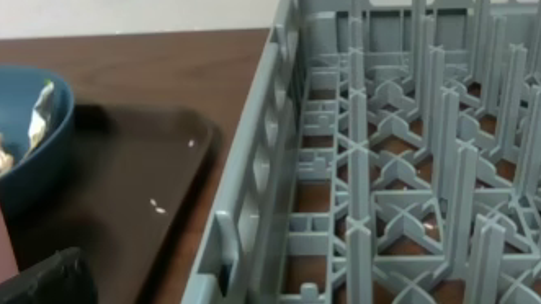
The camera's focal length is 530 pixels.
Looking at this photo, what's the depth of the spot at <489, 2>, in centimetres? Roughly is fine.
Around 43 centimetres.
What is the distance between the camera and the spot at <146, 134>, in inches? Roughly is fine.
About 18 inches.
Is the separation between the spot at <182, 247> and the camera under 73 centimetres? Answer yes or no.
yes
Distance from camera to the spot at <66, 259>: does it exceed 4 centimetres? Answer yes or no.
yes
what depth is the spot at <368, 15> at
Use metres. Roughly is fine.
Somewhere near 0.48 metres.
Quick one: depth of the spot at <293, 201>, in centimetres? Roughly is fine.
35 centimetres, roughly.
